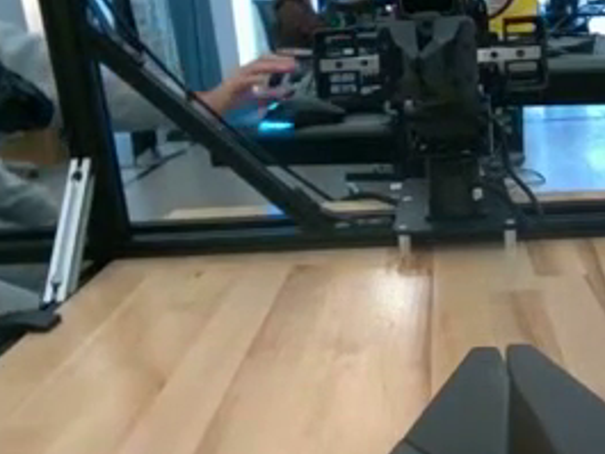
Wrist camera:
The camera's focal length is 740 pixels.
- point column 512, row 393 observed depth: 84 millimeters
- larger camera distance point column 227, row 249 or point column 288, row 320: point column 227, row 249
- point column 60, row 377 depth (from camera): 569 millimeters
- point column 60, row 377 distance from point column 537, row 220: 465 millimeters
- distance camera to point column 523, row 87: 595 millimeters
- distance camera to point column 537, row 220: 745 millimeters
